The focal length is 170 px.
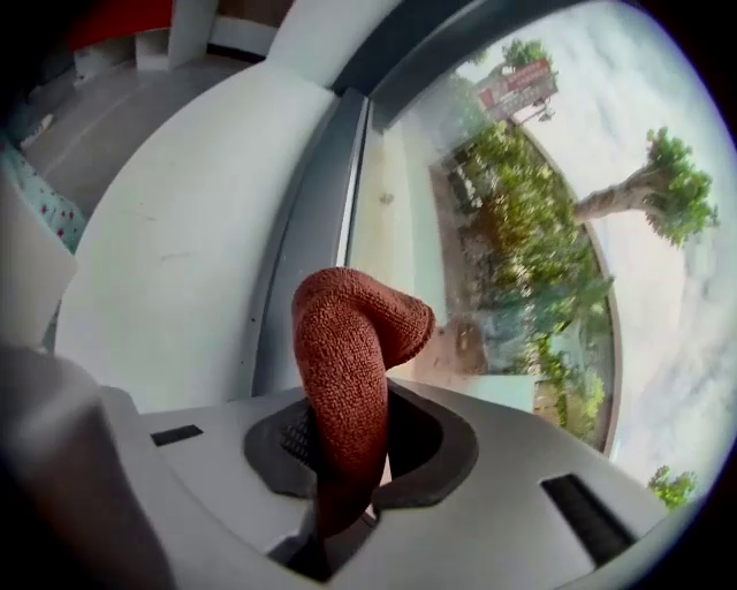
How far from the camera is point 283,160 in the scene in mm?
251

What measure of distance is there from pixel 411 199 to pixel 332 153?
37.1cm

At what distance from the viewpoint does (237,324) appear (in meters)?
0.177

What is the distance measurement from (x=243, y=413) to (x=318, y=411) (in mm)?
34

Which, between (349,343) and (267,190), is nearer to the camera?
(349,343)

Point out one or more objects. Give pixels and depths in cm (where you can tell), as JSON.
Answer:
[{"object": "rust-red knitted cloth", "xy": [351, 352], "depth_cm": 7.2}, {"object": "window glass", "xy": [496, 219]}]

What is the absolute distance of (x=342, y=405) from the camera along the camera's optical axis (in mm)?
68

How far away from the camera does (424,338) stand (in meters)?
0.087

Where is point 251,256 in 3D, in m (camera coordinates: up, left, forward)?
(0.044, 0.151, 0.201)

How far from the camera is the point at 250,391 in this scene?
0.554 feet

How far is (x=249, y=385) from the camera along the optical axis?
170 millimetres

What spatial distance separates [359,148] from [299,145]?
121 mm

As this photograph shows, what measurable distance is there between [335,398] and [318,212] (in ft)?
0.743

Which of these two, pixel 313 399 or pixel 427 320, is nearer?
pixel 313 399

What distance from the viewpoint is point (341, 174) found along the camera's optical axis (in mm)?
249

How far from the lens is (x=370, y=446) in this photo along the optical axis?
0.066 m

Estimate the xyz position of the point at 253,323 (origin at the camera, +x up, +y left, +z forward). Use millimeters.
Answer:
(-40, 139, 189)

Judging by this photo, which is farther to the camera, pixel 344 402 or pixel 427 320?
pixel 427 320
